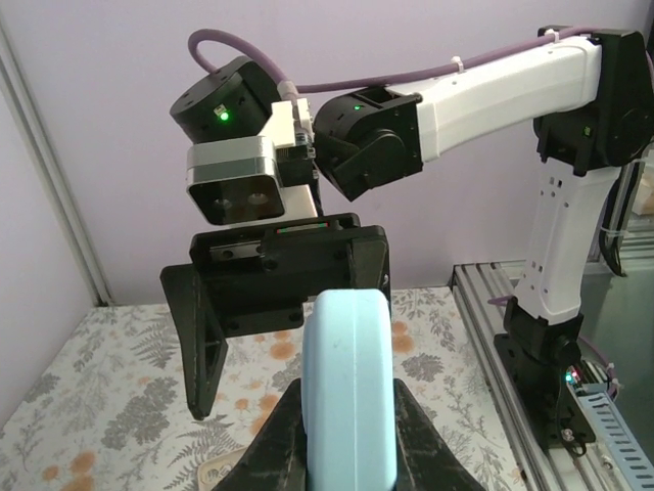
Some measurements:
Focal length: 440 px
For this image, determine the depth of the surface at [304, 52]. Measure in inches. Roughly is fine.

roughly 28 inches

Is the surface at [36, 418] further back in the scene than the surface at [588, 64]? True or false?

true

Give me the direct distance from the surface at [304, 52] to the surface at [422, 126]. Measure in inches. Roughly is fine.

roughly 18 inches

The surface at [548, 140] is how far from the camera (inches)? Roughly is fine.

roughly 18 inches

